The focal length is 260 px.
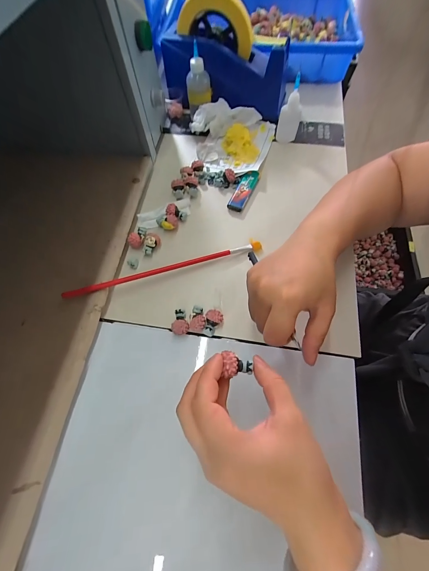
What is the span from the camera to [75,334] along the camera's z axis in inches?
11.30

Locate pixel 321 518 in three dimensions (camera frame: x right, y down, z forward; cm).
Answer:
(6.2, 13.6, 15.0)

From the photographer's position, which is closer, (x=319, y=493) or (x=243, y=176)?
(x=319, y=493)

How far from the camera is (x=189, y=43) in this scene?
407 millimetres

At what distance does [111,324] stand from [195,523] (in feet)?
0.69

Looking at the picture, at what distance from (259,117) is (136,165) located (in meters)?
0.23

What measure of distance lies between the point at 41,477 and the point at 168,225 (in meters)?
0.30

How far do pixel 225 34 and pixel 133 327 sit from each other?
0.48 metres

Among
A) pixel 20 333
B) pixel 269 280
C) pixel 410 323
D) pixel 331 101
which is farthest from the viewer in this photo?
pixel 331 101

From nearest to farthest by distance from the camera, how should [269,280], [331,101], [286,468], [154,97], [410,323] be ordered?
[286,468], [269,280], [154,97], [410,323], [331,101]

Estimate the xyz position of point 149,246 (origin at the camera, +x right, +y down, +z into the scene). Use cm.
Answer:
(-8.5, -5.1, 33.6)

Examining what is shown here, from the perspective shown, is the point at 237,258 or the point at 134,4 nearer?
the point at 237,258

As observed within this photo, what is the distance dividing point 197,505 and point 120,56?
48.1 cm

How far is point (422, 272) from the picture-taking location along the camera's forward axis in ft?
2.86

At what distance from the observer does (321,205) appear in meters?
0.29

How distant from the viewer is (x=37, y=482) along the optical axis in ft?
0.75

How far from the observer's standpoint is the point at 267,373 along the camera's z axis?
186mm

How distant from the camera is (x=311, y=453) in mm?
160

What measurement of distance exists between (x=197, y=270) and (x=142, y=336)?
0.10 metres

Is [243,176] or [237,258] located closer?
[237,258]

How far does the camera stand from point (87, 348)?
28.4 cm

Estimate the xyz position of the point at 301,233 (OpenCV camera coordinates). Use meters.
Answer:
(0.087, -0.052, 0.258)

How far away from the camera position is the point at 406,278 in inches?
34.57
